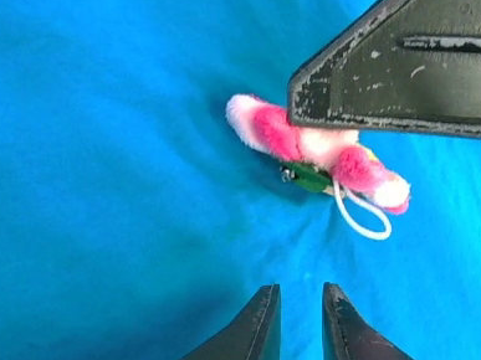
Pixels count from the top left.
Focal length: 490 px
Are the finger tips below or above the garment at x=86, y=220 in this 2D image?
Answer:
In the 2D image, the finger tips are below the garment at x=86, y=220.
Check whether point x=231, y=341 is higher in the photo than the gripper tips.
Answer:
No.
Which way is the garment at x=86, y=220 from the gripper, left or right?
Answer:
I'd say left.
